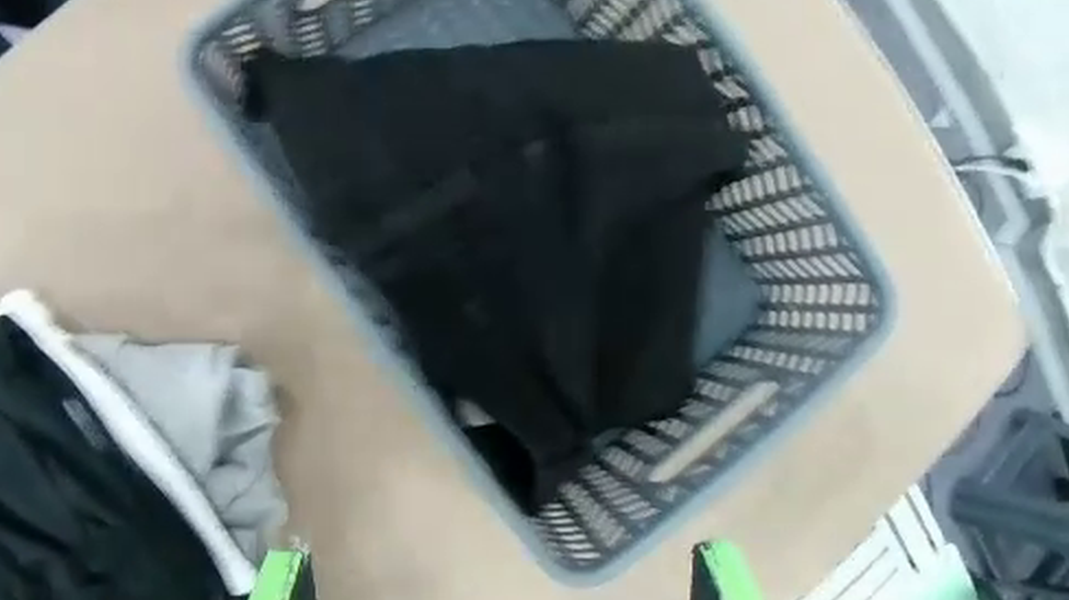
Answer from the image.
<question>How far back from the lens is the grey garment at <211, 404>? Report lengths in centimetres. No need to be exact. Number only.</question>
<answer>39</answer>
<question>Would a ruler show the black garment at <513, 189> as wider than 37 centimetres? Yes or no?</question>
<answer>no</answer>
